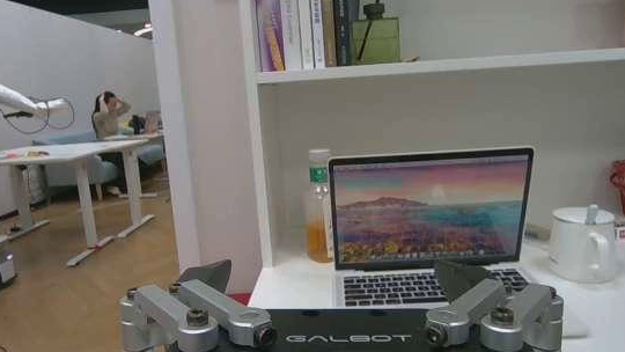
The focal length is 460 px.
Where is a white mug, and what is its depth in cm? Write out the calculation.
Pixel: (581, 243)
Edge pixels: (583, 207), (583, 283)
Size in the image = 283 − 207 = 76 px
Real size ≈ 11.6 cm
Distance = focal length × real size ÷ size in the image = 460 × 11.6 ÷ 76 = 70.2 cm
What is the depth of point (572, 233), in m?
0.669
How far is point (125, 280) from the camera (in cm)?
265.4
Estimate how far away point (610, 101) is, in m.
0.967
